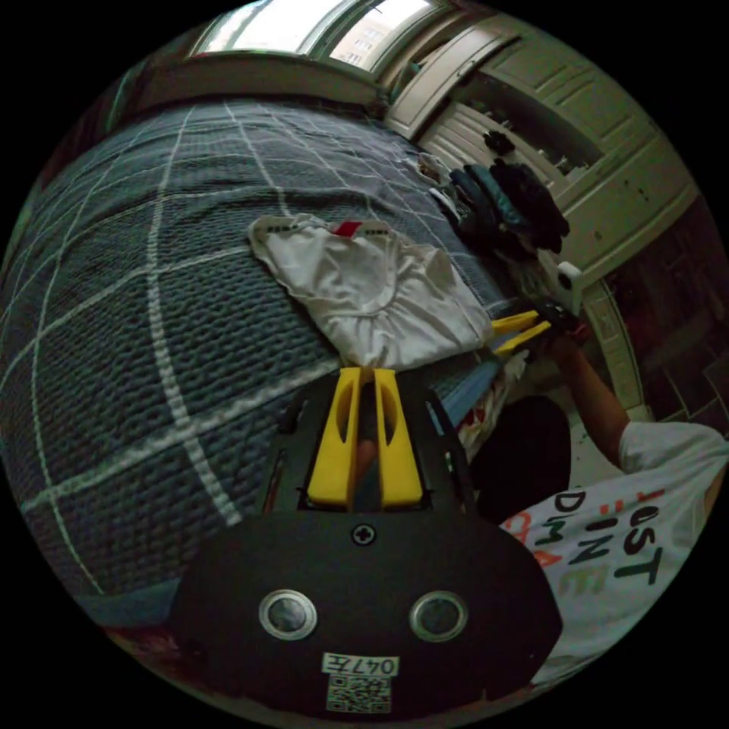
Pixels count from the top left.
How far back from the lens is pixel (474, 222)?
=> 22.6 in
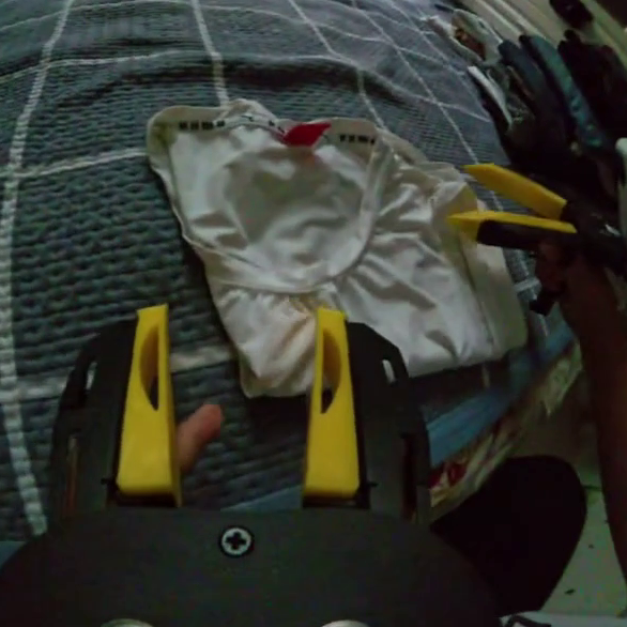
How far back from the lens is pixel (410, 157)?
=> 12.9 in
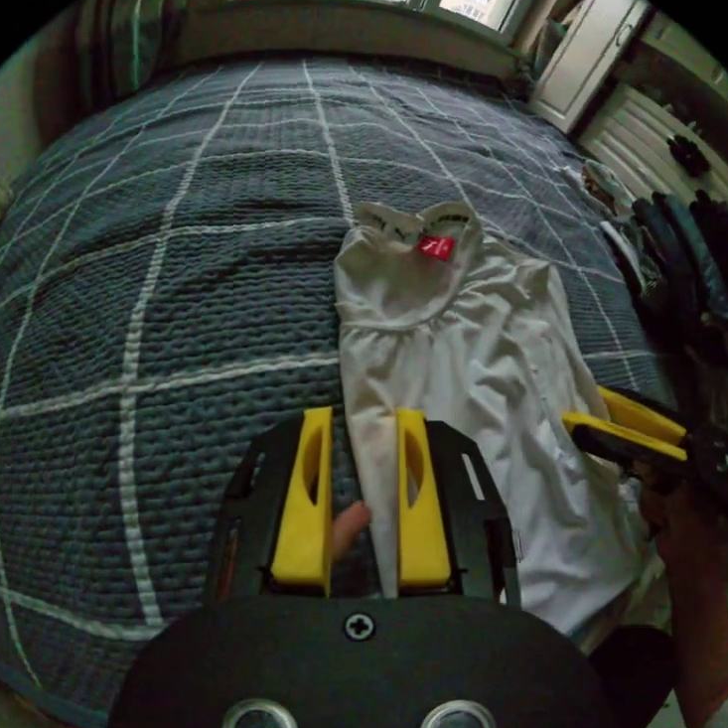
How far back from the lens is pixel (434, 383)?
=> 9.0 in
